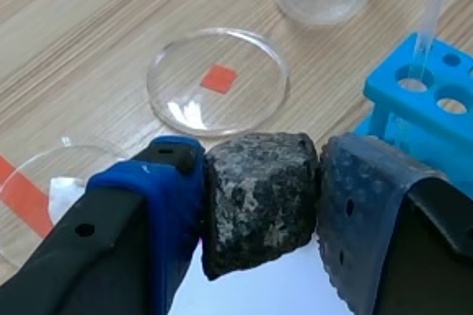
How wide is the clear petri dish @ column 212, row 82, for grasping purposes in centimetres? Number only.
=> 9
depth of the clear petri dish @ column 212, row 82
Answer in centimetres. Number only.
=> 43
